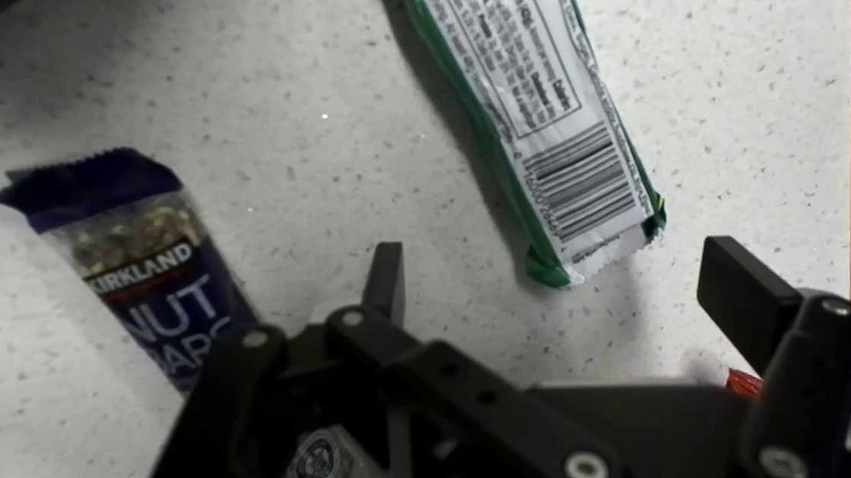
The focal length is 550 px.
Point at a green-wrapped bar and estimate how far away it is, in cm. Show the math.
Location: (523, 115)
Endpoints: (469, 111), (593, 50)
Size in the image = √((593 - 469)² + (111 - 50)²) = 138 px
Physical size ≈ 3.6 cm
Distance from the camera = focal length · physical size / size in the image = 550 · 3.6 / 138 = 14.3 cm
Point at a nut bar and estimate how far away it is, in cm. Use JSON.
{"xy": [148, 267], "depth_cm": 15.0}
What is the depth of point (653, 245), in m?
0.203
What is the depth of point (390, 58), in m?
0.160
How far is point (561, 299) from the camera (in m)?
0.205
